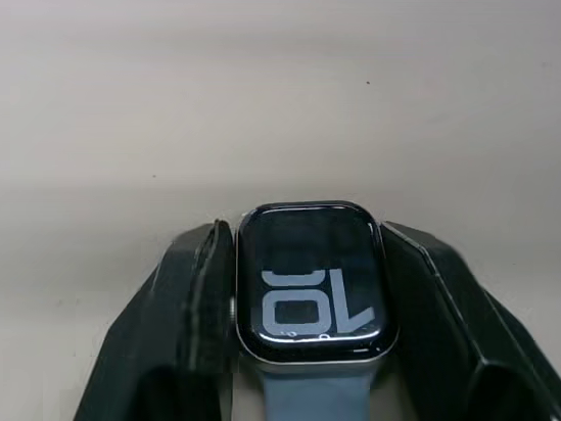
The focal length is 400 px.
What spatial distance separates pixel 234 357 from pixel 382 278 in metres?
0.04

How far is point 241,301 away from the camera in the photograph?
0.09 metres

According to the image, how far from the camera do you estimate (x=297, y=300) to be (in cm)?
8.4

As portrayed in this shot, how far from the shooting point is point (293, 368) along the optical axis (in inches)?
3.17

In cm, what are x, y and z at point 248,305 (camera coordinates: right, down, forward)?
(-0.7, 2.0, 8.5)

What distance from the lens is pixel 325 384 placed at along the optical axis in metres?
0.08

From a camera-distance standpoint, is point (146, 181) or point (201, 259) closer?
point (201, 259)

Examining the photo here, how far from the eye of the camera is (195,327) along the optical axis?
0.06 metres

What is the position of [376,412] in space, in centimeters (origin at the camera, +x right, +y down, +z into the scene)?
(2.0, 4.2, 8.3)

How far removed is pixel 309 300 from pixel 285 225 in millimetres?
19

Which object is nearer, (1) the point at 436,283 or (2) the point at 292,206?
(1) the point at 436,283

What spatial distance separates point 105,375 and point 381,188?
8.5 cm

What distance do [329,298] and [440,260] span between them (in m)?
0.02

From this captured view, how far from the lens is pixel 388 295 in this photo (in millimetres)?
86

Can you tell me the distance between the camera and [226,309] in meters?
0.08

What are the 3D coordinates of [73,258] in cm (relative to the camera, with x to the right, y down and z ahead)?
(-5.3, 1.2, 10.2)

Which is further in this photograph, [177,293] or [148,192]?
[148,192]

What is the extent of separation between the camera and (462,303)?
0.06 metres

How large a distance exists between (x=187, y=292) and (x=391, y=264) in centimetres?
4.5

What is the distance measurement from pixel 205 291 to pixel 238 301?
1.9 centimetres

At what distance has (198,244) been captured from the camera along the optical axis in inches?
3.18
